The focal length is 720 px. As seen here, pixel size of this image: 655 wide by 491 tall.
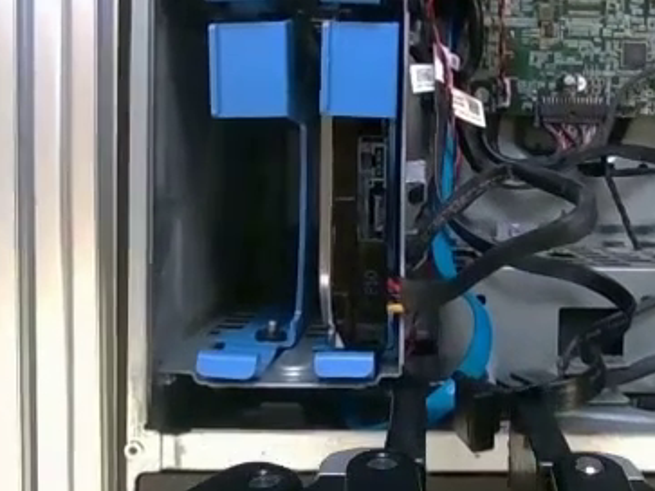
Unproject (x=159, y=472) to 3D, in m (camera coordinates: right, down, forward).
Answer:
(-0.043, 0.059, 0.196)

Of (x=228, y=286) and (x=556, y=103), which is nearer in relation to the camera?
(x=228, y=286)

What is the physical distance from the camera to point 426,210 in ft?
0.830

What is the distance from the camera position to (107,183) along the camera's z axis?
0.355 meters

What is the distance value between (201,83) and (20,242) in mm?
164

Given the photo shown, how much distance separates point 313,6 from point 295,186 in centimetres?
13.5

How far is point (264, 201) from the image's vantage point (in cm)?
32.9

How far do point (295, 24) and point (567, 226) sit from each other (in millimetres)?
98

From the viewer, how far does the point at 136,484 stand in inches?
7.75

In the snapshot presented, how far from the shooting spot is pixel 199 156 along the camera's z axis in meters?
0.246

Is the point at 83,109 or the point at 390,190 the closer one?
the point at 390,190

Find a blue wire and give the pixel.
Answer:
(479, 338)

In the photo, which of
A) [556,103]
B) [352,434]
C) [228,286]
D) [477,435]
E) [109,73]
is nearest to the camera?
[477,435]

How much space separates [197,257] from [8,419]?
0.178 m

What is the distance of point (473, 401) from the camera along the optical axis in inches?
6.31

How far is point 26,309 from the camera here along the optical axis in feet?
1.187

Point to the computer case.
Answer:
(235, 452)

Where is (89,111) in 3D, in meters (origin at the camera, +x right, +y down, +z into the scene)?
(-0.113, -0.065, 0.354)

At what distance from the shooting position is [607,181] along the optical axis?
0.313 meters

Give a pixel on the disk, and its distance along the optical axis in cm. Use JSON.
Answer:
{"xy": [363, 212], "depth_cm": 20.3}
